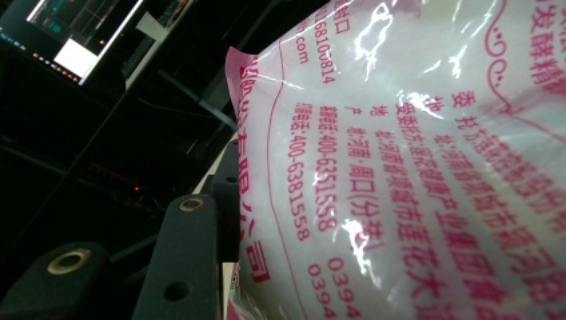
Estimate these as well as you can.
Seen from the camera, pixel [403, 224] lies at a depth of 0.06 m.
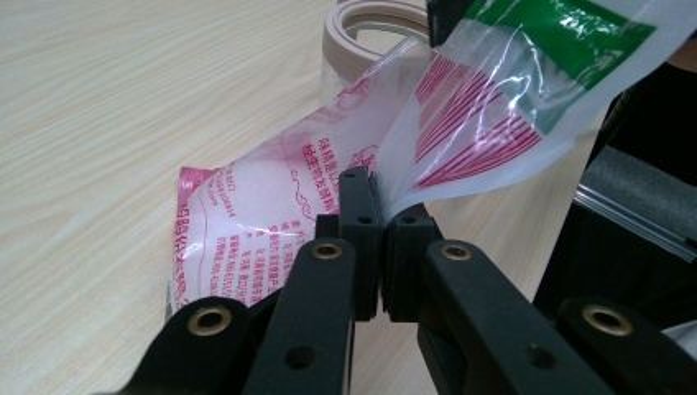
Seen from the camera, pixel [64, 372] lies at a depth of 0.16 m.
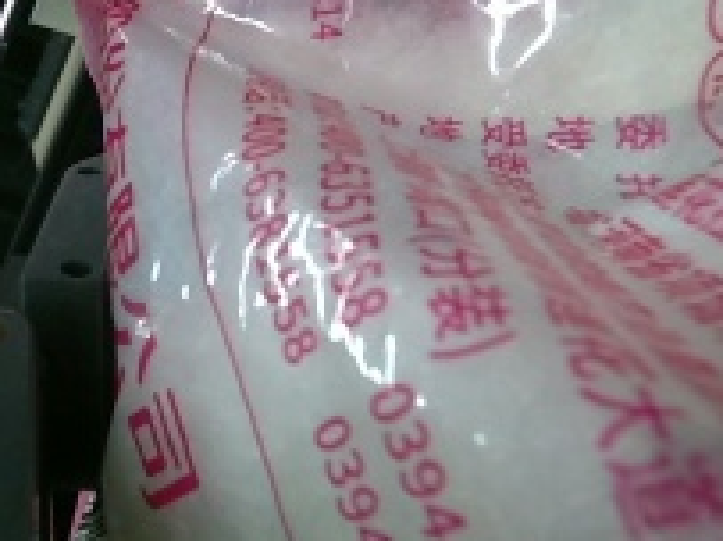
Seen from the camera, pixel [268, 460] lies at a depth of 0.07 m.
